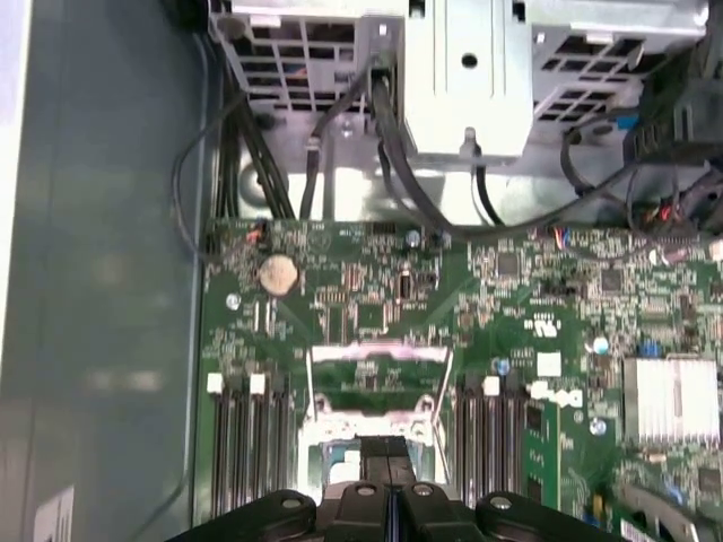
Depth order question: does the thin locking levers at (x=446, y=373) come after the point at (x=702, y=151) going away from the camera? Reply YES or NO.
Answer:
YES
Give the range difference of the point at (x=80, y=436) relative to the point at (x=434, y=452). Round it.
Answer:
Approx. -10 centimetres
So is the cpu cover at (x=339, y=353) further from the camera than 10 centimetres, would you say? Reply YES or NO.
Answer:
YES
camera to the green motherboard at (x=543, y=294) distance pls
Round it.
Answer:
Approx. 24 centimetres
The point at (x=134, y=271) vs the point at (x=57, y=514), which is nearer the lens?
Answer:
The point at (x=57, y=514)
